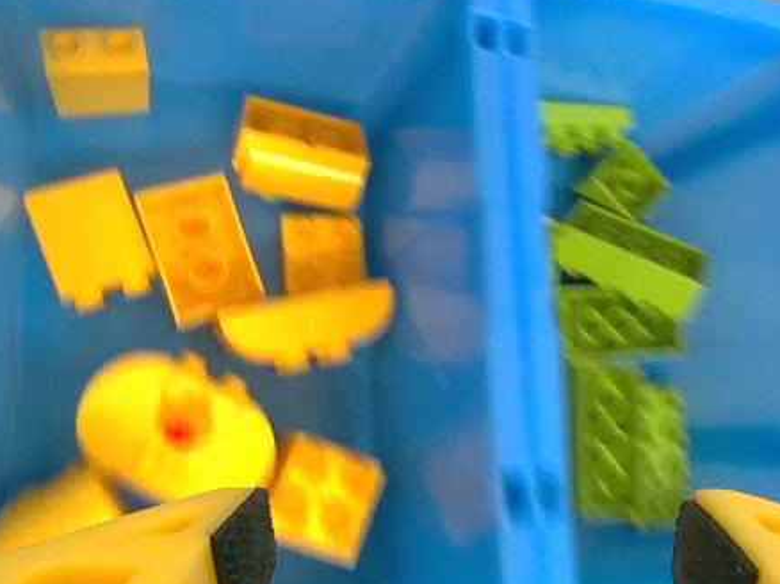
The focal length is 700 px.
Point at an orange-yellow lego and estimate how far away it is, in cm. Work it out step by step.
Location: (305, 155)
Endpoints: (236, 141), (365, 175)
Apparent span = sqrt((365 - 236)^2 + (175 - 141)^2) = 133 px
Real span ≈ 4.9 cm
Depth = focal length * real span / apparent span = 700 * 4.9 / 133 = 25.8 cm
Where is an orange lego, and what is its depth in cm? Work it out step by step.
Location: (191, 221)
Endpoints: (178, 182), (220, 307)
Apparent span = sqrt((220 - 178)^2 + (307 - 182)^2) = 132 px
Real span ≈ 4.7 cm
Depth = focal length * real span / apparent span = 700 * 4.7 / 132 = 24.9 cm
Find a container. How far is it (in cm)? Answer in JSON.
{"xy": [424, 29], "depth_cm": 24.6}
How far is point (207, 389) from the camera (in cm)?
23.1
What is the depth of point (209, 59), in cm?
26.4
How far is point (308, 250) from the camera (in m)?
0.277
